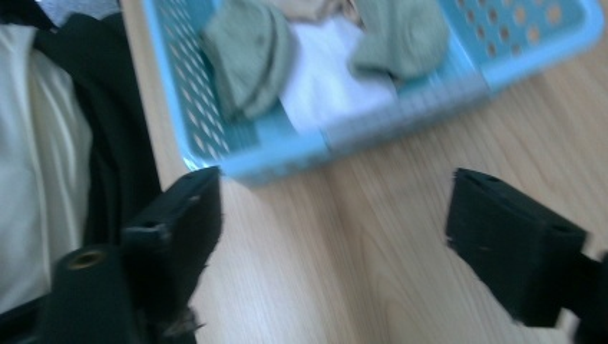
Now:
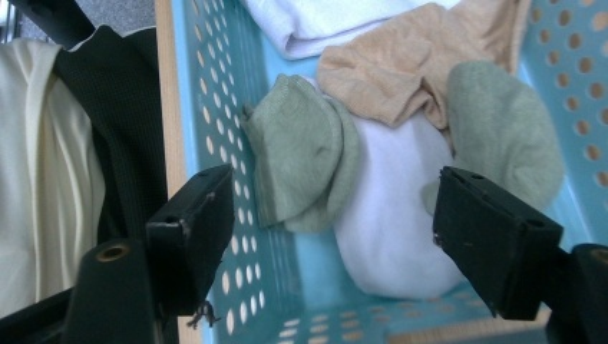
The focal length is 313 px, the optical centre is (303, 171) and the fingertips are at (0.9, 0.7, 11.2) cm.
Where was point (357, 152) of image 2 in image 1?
[289, 39]
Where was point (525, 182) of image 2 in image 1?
[418, 38]
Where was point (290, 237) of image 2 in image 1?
[250, 125]
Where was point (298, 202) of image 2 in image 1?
[249, 84]
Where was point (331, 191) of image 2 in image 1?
[272, 67]
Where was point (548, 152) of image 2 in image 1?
[431, 13]
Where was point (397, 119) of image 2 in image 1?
[320, 17]
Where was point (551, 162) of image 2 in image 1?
[435, 20]
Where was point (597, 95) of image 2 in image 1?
out of view
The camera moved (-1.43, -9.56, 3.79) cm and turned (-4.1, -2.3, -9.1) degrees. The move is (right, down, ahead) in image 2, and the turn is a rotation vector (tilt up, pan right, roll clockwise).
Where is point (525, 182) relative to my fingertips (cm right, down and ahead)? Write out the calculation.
Same point in image 1: (418, 38)
Lens distortion: small
Without the rotation = (418, 38) rotated by (4.1, 2.3, 9.1) degrees = (459, 30)
Parallax in y = 30 - 182 = -152 px
Pixels from centre = 30 - 171 = -141 px
Depth = (focal length * move down - pixels from centre * move ahead) / parallax = (313 * (-9.56) - (-141) * 3.79) / (-152) = (-2992.28 - (-534.39)) / (-152) = -2457.89 / (-152) = 16.2 cm
Right of the camera = (x - centre x) * depth / focal length = (525 - 303) * 16.2 / 313 = 11.5 cm
Down from the camera = (y - centre y) * depth / focal length = (182 - 171) * 16.2 / 313 = 0.6 cm
Offset = (right, down, depth) - fingertips = (11.5, 0.6, 16.2) - (0.9, 0.7, 11.2) = (10.6, -0.1, 5.0) cm
Would the fingertips close on that exact spot? no
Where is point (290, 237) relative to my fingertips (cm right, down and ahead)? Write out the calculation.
Same point in image 1: (250, 125)
Lens distortion: small
Without the rotation = (250, 125) rotated by (4.1, 2.3, 9.1) degrees = (272, 95)
Parallax in y = 95 - 237 = -142 px
Pixels from centre = 95 - 171 = -76 px
Depth = (focal length * move down - pixels from centre * move ahead) / parallax = (313 * (-9.56) - (-76) * 3.79) / (-142) = (-2992.28 - (-288.04)) / (-142) = -2704.24 / (-142) = 19.0 cm
Right of the camera = (x - centre x) * depth / focal length = (290 - 303) * 19.0 / 313 = -0.8 cm
Down from the camera = (y - centre y) * depth / focal length = (237 - 171) * 19.0 / 313 = 4.0 cm
Offset = (right, down, depth) - fingertips = (-0.8, 4.0, 19.0) - (0.9, 0.7, 11.2) = (-1.7, 3.3, 7.8) cm
Would the fingertips close on that exact spot? no
